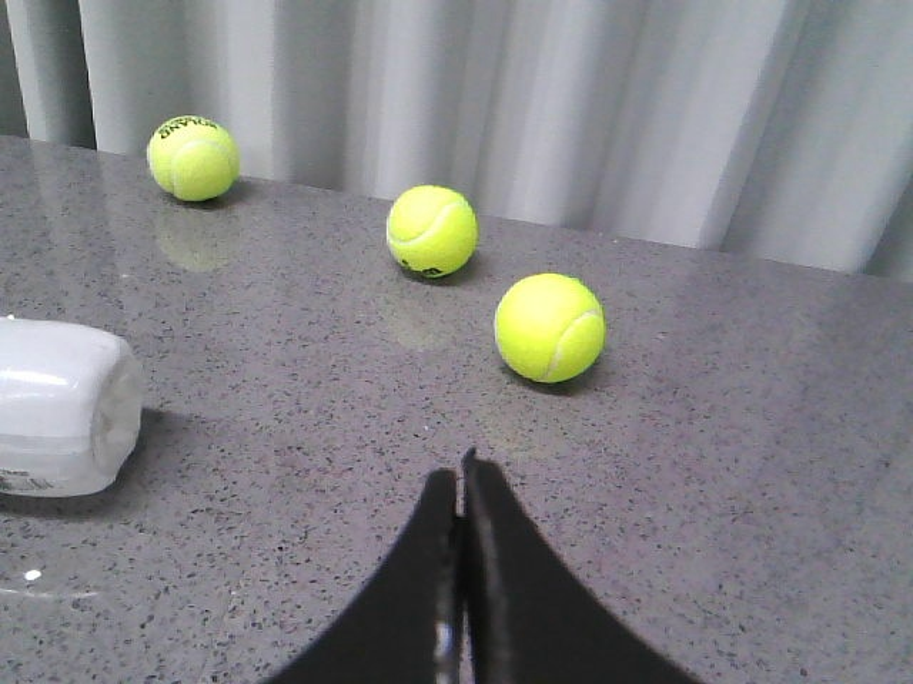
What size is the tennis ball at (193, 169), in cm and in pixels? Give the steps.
Actual span ≈ 6.5 cm
Opposite edges: (193, 116), (193, 200)
Span in pixels = 200 - 116 = 84 px
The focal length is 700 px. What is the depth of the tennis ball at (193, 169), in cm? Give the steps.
Distance = focal length · actual span / span in pixels = 700 · 6.5 / 84 = 54.2 cm
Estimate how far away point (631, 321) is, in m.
0.516
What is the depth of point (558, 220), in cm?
65.4
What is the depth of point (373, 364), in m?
0.427
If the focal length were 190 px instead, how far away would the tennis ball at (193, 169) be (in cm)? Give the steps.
Distance = focal length · actual span / span in pixels = 190 · 6.5 / 84 = 14.7 cm
